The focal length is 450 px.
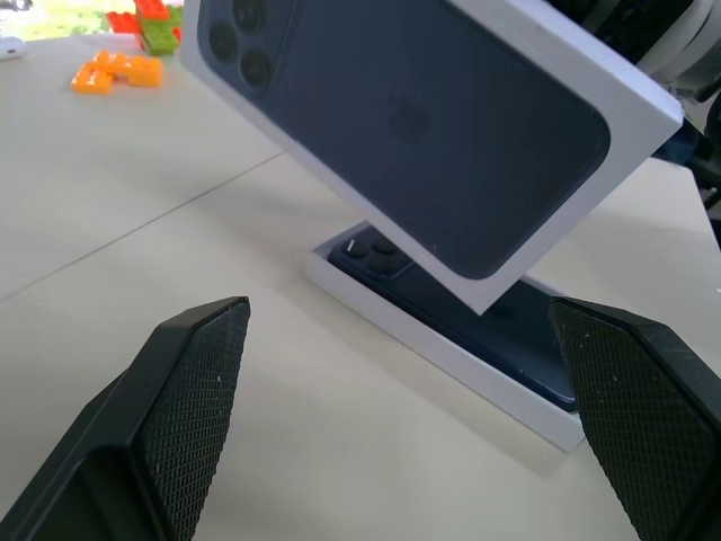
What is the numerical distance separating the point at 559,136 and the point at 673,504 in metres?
0.098

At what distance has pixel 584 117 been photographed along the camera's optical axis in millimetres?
122

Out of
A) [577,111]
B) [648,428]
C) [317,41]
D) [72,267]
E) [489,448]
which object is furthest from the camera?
[72,267]

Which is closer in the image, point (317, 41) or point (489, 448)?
point (317, 41)

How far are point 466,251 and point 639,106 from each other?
70 mm

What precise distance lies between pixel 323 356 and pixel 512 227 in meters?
0.111

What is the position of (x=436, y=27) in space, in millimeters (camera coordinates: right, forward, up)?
(22, 131, 74)

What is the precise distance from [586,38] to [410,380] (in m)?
0.154

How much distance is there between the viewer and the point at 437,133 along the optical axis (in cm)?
14.8

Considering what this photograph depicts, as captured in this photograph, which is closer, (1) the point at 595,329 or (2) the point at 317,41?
(1) the point at 595,329

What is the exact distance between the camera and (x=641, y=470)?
7.0cm

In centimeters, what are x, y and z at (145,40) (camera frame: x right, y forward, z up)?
(-25.2, 51.0, 27.6)

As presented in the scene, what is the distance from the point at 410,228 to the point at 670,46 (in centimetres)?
12.4

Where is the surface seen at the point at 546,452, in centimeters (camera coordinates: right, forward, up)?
(8.2, 19.5, -7.8)

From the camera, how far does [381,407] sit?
0.653 ft

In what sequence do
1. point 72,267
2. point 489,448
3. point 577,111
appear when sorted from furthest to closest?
point 72,267
point 489,448
point 577,111

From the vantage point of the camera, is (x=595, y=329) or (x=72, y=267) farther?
(x=72, y=267)

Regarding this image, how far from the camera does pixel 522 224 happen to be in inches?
5.76

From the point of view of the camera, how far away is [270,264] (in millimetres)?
262

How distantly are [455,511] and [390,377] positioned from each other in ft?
0.214

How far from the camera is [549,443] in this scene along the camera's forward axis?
7.85 inches

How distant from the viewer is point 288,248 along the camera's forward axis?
0.908 feet

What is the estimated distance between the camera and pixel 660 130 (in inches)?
4.42
